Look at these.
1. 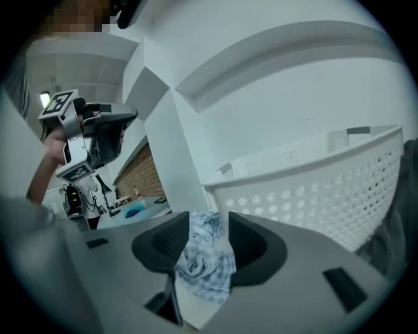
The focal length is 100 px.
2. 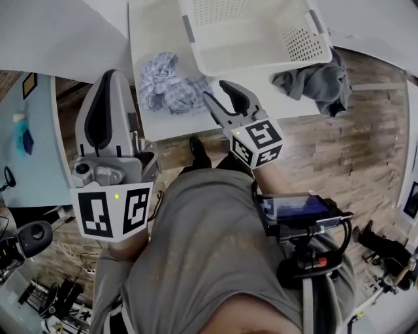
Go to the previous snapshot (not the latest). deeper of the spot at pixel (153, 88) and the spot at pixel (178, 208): spot at pixel (178, 208)
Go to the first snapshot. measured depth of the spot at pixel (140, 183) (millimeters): 1414
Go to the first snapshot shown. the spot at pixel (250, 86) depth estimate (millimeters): 403
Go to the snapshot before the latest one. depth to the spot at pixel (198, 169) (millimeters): 488
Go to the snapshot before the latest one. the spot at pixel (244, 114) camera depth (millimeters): 464
